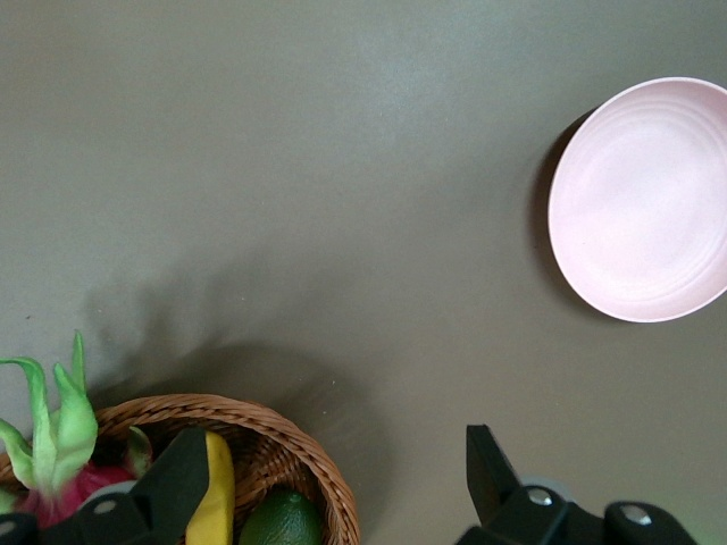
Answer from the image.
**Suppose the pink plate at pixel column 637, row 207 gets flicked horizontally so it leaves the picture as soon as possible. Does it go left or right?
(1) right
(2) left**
1

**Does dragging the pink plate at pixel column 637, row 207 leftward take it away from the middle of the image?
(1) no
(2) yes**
1

